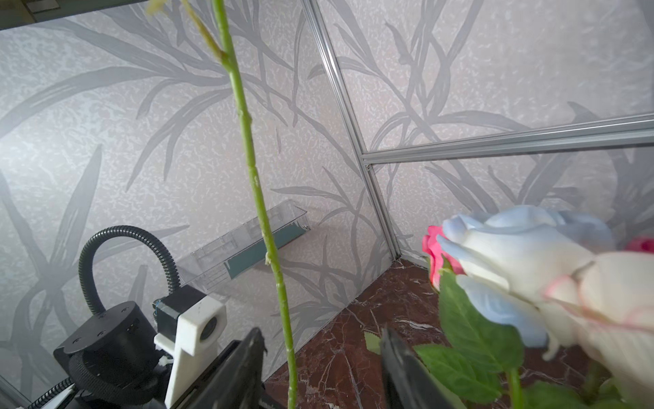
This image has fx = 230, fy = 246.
The actual distance between point (250,28) and point (120,124) is close to 39.9 centimeters.
The actual distance between point (168,176) and point (138,392) is close to 47.7 centimeters.
The actual distance between point (158,343) and point (515,79) is close to 61.2 centimeters.
The depth at point (250,28) is 62.9 centimeters.
The distance between the lens and point (158,343) is 18.8 centimeters.
Between point (138,392) and point (120,124), the one that comes first in depth is point (138,392).
Between point (515,79) and point (168,176), the one lying at greater depth is point (168,176).
Measured from the camera, point (123,133) is 52.9 centimeters away.
